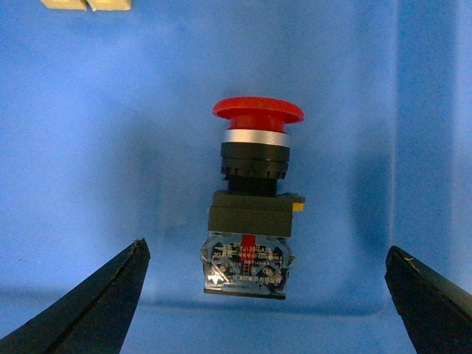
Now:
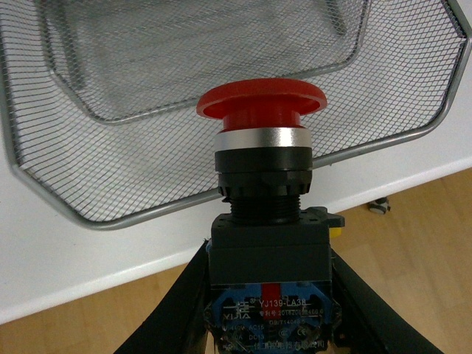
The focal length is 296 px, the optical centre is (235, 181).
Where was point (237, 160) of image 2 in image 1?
moved
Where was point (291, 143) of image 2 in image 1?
moved
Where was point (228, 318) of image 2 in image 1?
moved
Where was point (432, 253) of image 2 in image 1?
out of view
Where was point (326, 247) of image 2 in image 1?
on the gripper
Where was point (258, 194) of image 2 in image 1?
moved
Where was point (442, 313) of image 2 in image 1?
out of view
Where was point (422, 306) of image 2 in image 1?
out of view
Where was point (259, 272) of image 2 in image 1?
moved
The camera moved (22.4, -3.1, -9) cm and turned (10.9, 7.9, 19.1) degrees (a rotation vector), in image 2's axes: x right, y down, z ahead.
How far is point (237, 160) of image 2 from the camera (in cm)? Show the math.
Match in image 1: it moved, so can't triangulate
Depth by eye ≈ 7.9 cm
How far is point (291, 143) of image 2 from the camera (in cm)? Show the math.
Match in image 1: it moved, so can't triangulate
Depth by eye ≈ 7.9 cm
